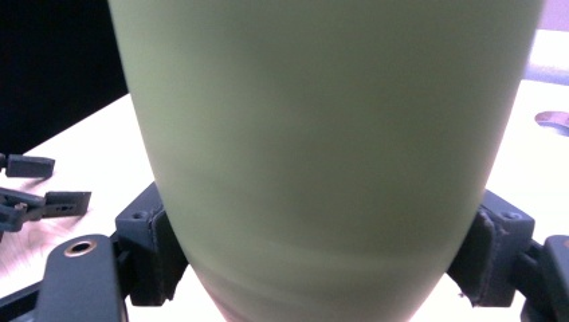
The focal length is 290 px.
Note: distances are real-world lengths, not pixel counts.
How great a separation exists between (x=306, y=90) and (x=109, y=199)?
0.329 metres

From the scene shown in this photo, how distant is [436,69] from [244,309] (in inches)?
2.53

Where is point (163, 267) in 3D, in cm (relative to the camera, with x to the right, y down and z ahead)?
(-3.1, 2.7, 7.4)

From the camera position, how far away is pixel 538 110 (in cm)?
33.1

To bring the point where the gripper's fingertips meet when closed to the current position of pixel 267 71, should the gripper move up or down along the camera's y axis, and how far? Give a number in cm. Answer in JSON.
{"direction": "up", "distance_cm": 1.8}

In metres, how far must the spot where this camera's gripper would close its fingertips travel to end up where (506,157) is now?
0.272

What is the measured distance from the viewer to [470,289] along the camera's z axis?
75 mm

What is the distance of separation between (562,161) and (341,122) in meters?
0.346

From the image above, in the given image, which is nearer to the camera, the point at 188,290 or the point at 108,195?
the point at 188,290

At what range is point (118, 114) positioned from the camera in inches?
16.98

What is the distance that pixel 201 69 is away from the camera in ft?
0.134

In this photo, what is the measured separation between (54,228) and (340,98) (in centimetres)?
34.4

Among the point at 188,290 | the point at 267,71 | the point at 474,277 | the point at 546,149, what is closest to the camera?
the point at 267,71

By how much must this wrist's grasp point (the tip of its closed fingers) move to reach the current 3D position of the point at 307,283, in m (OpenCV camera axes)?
(-0.004, 0.018, -0.054)

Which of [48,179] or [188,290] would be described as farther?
[48,179]

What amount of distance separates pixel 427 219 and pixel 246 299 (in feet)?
0.141

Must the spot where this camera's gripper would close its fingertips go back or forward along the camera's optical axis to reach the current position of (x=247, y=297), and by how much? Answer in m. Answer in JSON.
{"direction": "back", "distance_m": 0.047}

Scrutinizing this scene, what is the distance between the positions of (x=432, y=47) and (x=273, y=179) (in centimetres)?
2.9

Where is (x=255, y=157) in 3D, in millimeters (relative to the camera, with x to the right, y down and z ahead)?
(-4, 0, 46)

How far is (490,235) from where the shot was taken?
0.068 m

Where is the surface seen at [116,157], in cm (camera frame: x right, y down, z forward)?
(-20.7, -0.4, 35.7)

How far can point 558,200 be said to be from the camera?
244 mm

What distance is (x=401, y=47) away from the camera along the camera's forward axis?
0.119ft

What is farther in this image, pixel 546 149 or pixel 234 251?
pixel 546 149

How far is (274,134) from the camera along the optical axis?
4.3 centimetres

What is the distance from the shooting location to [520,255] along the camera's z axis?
0.068 m

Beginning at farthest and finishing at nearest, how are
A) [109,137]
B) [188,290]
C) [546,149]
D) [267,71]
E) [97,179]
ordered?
1. [109,137]
2. [97,179]
3. [546,149]
4. [188,290]
5. [267,71]
